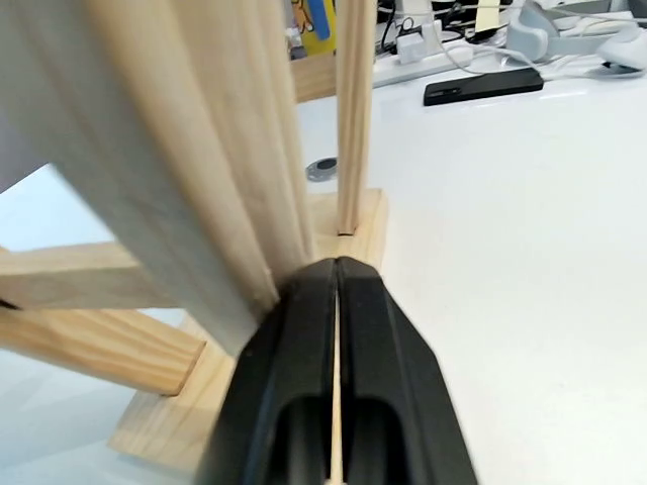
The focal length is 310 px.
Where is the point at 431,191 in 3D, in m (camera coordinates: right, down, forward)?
(0.102, -0.064, 0.308)

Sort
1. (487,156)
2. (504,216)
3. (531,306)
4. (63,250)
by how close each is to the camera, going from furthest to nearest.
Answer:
(487,156), (504,216), (531,306), (63,250)

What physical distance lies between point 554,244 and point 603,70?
0.376 meters

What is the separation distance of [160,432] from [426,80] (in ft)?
2.050

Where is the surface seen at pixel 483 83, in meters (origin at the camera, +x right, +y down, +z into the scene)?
(0.230, -0.257, 0.459)

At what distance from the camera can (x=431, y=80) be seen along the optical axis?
0.547 m

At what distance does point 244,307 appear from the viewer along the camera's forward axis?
8.3 centimetres

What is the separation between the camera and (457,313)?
205 mm

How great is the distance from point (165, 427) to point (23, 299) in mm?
99

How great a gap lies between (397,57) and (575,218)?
509mm

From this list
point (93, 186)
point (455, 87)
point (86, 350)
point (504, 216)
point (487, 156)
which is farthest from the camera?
point (455, 87)

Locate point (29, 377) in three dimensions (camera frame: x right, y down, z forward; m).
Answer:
(-0.249, 0.101, 0.252)

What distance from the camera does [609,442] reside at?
13.8cm

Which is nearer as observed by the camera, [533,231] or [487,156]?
[533,231]

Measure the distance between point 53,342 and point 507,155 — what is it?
15.38 inches

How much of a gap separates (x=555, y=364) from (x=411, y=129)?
0.342 meters

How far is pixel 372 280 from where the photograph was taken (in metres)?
0.079

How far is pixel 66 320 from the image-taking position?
0.147 meters

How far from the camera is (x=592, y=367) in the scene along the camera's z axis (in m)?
0.162

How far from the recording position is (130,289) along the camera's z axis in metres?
0.115

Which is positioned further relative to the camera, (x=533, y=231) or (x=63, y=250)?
(x=533, y=231)

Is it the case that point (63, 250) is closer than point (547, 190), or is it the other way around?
point (63, 250)

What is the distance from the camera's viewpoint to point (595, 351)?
168mm
